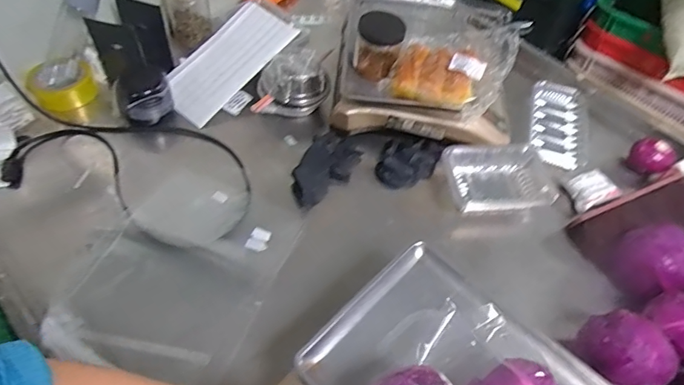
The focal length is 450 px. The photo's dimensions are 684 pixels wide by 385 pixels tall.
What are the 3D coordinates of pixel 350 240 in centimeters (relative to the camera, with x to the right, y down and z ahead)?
(1.5, 8.0, 76.1)

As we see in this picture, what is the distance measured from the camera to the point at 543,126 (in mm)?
933

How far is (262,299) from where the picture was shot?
0.666m

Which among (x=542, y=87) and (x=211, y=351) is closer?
(x=211, y=351)

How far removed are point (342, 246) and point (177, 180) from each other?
303 millimetres

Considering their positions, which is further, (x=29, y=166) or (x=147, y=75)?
(x=147, y=75)

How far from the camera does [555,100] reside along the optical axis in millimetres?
971

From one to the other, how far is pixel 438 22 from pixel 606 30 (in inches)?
41.60

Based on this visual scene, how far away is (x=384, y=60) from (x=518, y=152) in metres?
0.297

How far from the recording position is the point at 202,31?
0.983 m

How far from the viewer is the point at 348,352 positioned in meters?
0.543

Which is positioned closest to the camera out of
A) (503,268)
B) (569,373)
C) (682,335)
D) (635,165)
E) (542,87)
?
(569,373)

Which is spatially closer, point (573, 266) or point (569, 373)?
point (569, 373)

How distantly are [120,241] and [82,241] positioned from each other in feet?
0.192

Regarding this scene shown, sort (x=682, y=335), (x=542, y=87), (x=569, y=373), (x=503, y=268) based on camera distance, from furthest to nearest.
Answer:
(x=542, y=87)
(x=503, y=268)
(x=682, y=335)
(x=569, y=373)

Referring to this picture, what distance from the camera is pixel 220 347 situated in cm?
62.1

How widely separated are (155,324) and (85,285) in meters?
0.121

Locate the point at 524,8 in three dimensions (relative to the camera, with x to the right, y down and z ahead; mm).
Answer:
(669, -673, 1661)

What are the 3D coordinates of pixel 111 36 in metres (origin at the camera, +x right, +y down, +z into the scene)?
(-0.400, -0.272, 0.787)

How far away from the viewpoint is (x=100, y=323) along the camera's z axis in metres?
0.630

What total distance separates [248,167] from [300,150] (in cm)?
10.7

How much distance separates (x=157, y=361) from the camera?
23.77 inches

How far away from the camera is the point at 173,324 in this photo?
63.8cm
